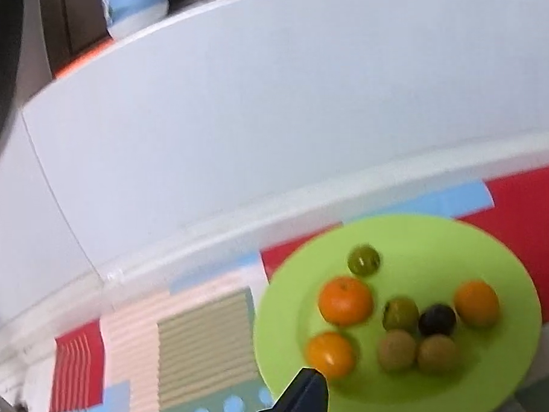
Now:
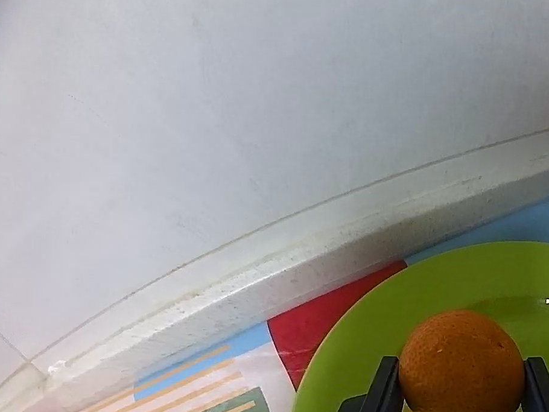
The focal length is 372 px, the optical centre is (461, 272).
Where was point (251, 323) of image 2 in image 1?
[250, 251]
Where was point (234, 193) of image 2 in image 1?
[252, 174]
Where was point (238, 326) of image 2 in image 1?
[243, 251]
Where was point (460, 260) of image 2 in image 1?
[375, 223]
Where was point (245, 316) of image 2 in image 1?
[247, 246]
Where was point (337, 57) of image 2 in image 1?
[309, 106]
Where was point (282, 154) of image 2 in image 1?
[279, 155]
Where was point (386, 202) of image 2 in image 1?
[335, 187]
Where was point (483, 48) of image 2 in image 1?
[390, 99]
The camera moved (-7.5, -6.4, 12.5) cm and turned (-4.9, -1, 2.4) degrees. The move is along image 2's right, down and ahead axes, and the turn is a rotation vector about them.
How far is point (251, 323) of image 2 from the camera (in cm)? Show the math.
Match in image 1: (250, 251)
Lens distortion: too large to triangulate
Estimated depth ≈ 17.8 cm
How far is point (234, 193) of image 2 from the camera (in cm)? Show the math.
Match in image 1: (252, 174)
Lens distortion: too large to triangulate
Estimated depth ≈ 14.5 cm
